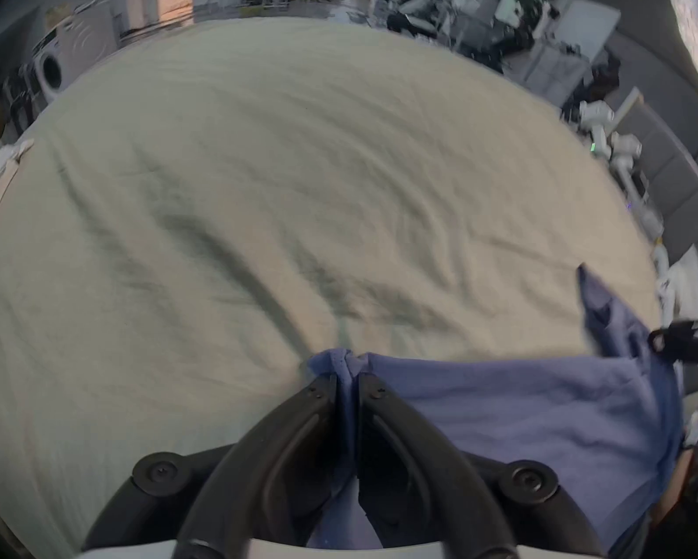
**Estimate how far from the lens the point at 414,324 is. No need to be exact. Tell me briefly.**
It's roughly 123 millimetres from the lens.

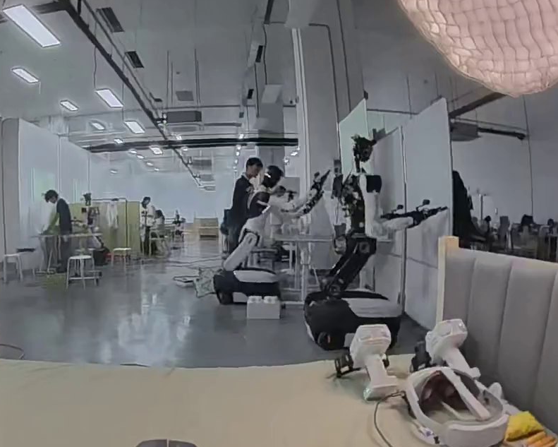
**Estimate how far from the lens the point at 143,253 is. No need to be exact. Tell me briefly.**
It's roughly 6929 millimetres from the lens.

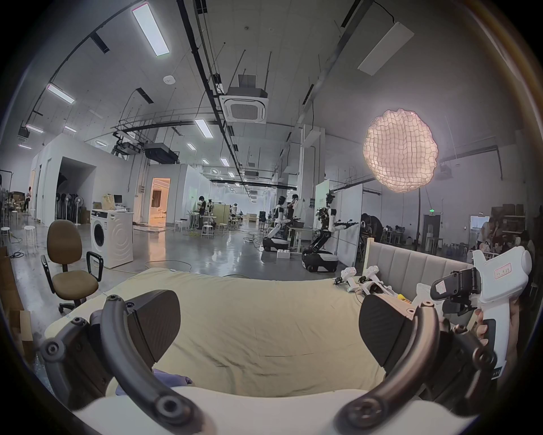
**Estimate how far from the lens the point at 352,200 is. No need to be exact. Tell me briefly.**
It's roughly 3099 millimetres from the lens.

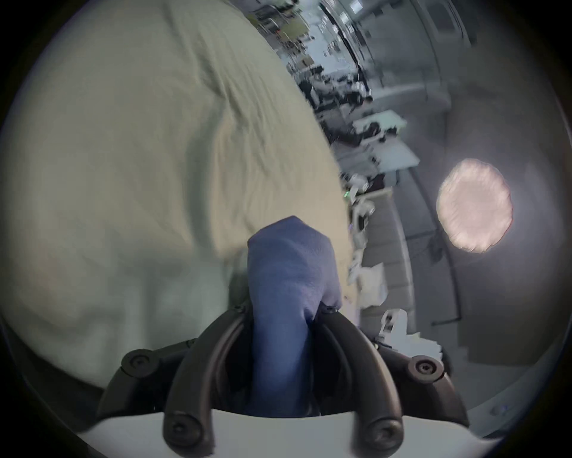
**Estimate how far from the lens the point at 339,194 is. No need to be exact. Tell me briefly.**
It's roughly 889 millimetres from the lens.

